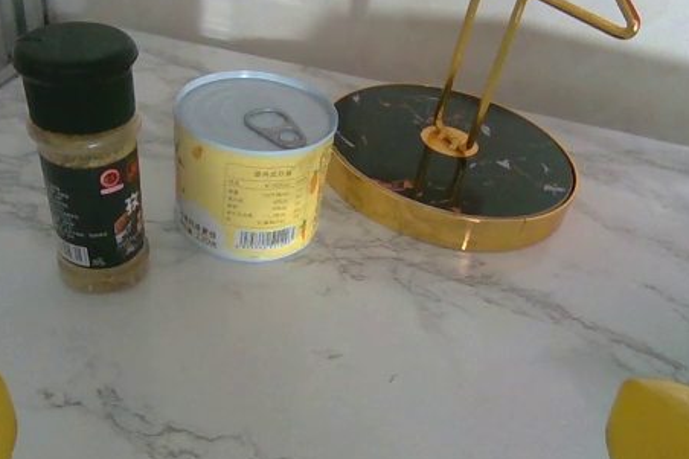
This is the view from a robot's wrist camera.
Would turning the camera left swing it toward or away from the dark-capped spice jar?
(A) away from
(B) toward
=> B
If each half of the frame held a separate inventory, which half's inventory, right or left, would contain the dark-capped spice jar?
(A) right
(B) left
=> B
